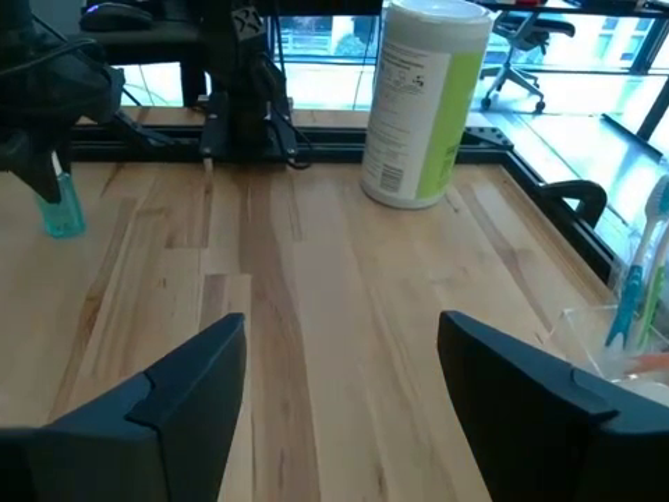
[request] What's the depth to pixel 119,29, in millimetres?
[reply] I'd say 793 mm.
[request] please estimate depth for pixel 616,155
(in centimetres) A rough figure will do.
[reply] Somewhere near 270 cm.
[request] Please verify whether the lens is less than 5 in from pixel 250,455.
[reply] no
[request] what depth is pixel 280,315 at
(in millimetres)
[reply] Approximately 397 mm.
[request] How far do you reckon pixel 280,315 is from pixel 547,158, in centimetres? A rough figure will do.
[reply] approx 255 cm
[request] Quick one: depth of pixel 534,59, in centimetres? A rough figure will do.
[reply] The camera is 352 cm from pixel 534,59.
